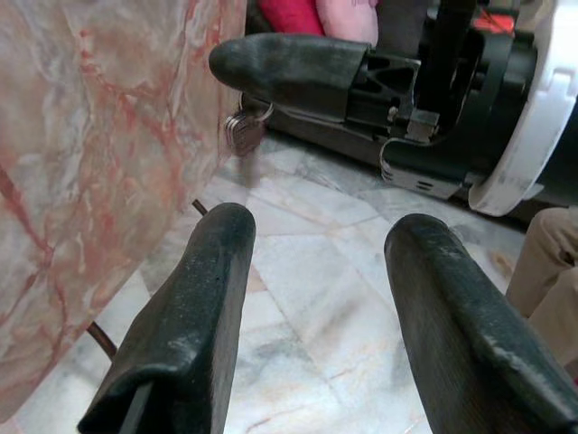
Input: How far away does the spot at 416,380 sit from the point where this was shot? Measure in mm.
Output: Somewhere near 83 millimeters.
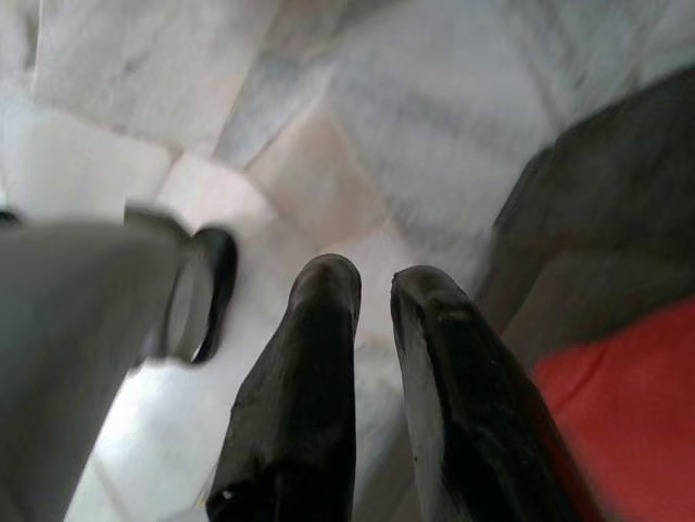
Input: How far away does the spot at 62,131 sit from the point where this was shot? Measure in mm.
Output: Somewhere near 570 millimeters.
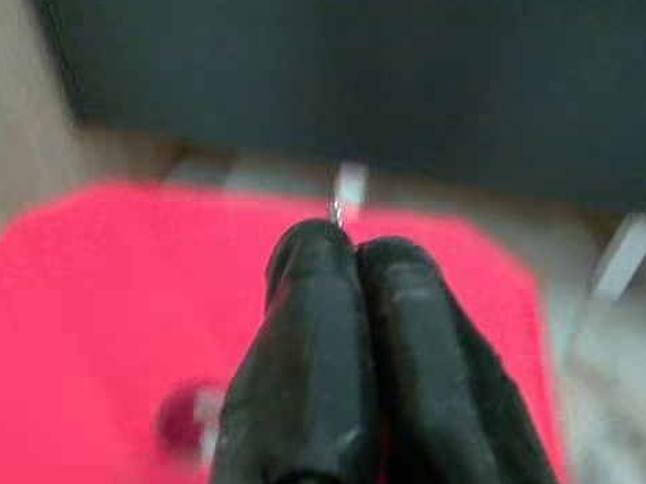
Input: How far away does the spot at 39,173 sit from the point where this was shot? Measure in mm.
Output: Somewhere near 704 millimeters.
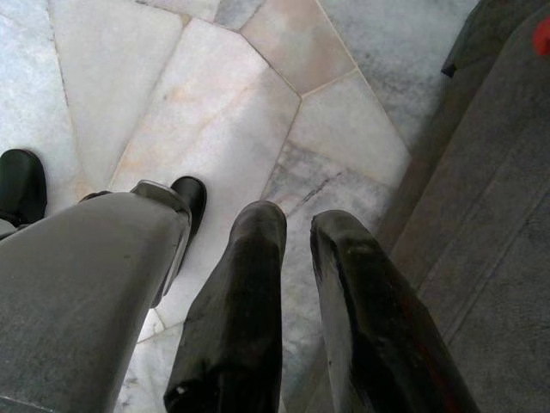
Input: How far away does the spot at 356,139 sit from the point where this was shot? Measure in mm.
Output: Somewhere near 647 millimeters.
